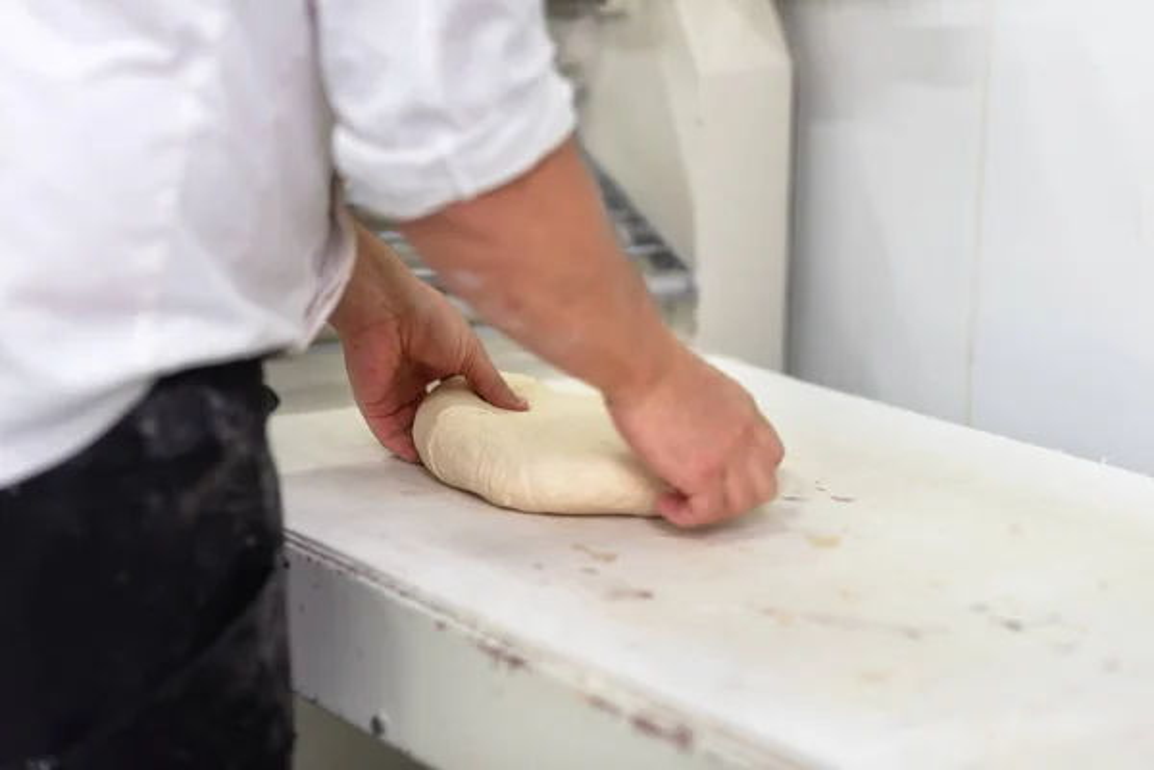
- sensor-to-spot at pixel (852, 541) distance: 1.7 meters
- farther from lens, the spot at pixel (356, 64) or the raw bread dough at (533, 451): The raw bread dough at (533, 451)
- the spot at pixel (895, 337) z distance from camera: 2.3 meters
